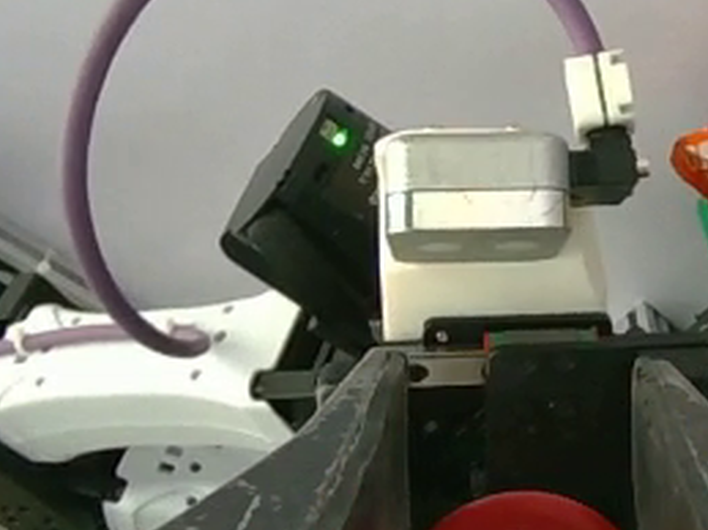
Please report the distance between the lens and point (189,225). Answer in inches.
about 34.3 inches
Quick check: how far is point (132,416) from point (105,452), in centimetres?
about 8.1 centimetres
